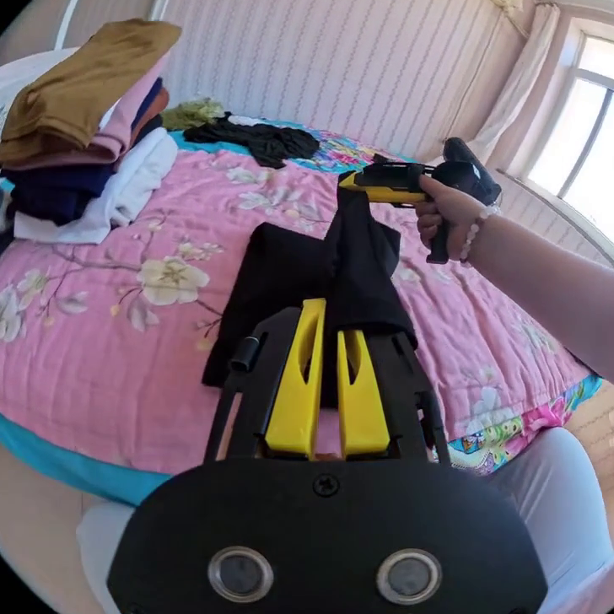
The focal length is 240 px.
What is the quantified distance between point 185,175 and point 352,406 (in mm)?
661

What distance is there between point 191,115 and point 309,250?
1.219 meters

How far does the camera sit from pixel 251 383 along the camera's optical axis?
0.260 ft

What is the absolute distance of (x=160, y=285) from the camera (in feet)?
0.939

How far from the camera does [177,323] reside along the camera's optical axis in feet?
0.864

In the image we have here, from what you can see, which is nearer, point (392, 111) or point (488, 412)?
point (488, 412)

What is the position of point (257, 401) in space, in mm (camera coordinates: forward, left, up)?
(73, 16, -30)

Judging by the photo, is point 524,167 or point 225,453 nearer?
point 225,453

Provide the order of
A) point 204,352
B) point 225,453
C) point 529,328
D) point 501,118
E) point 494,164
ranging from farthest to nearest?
point 494,164 > point 501,118 > point 529,328 > point 204,352 > point 225,453

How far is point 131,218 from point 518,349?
2.659 ft

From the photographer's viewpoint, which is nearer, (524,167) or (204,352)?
(204,352)

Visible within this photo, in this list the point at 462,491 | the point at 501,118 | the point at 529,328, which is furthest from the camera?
the point at 501,118

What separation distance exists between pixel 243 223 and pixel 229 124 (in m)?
0.864

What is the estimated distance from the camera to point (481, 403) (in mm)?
279

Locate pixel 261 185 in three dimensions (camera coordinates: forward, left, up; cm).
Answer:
(57.8, 12.6, 32.0)

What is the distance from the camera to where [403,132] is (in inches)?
63.47

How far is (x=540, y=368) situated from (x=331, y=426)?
50.5 cm

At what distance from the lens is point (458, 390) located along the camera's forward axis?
282 millimetres

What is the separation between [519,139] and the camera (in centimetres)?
116.1

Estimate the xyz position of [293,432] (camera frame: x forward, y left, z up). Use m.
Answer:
(0.065, 0.005, -0.037)

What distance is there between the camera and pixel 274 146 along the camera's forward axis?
2.731ft

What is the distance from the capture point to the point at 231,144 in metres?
0.785

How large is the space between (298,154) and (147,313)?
915 mm
